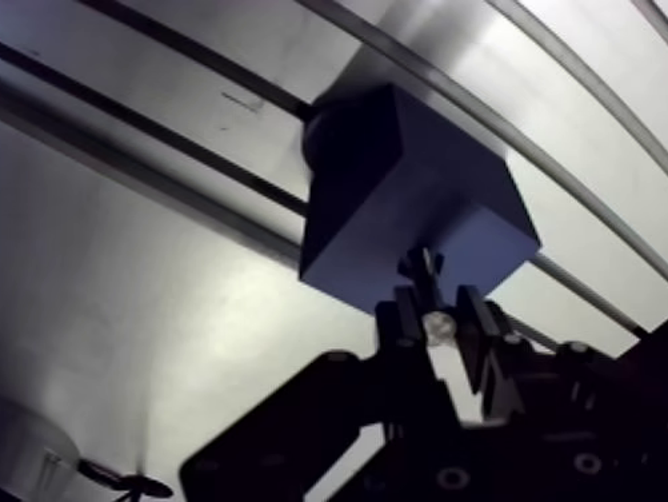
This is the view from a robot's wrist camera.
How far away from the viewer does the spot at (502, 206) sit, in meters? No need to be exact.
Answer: 0.20 meters.
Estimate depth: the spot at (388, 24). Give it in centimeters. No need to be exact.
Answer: 21 centimeters.
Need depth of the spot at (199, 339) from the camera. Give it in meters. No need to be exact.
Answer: 0.34 meters.
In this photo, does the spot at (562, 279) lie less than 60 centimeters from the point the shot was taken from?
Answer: Yes.
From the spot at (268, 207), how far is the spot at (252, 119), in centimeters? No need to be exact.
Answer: 5 centimeters.
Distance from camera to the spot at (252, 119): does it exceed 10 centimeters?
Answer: Yes.
